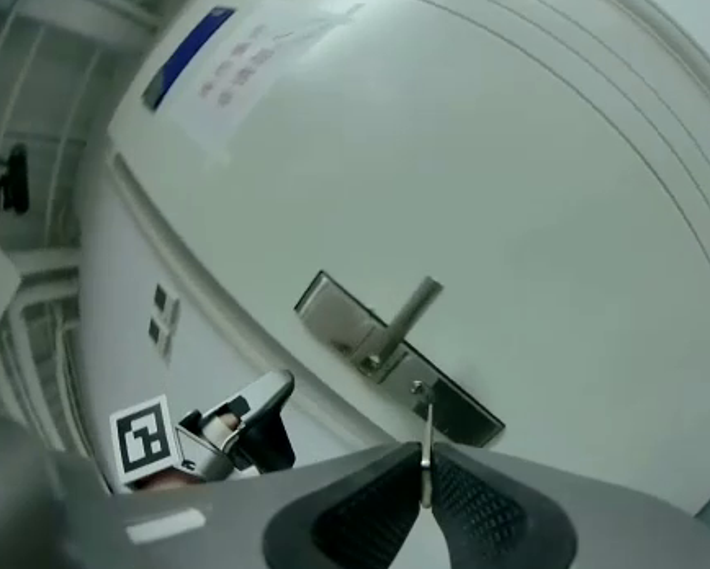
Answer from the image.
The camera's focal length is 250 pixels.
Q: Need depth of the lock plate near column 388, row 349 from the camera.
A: 30.6 cm.
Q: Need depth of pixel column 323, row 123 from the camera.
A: 33.0 cm.
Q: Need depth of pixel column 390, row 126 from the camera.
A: 30.0 cm.
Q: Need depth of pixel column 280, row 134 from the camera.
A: 35.1 cm.
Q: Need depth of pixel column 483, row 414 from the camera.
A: 26.4 cm.
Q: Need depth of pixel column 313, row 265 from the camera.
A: 33.8 cm.
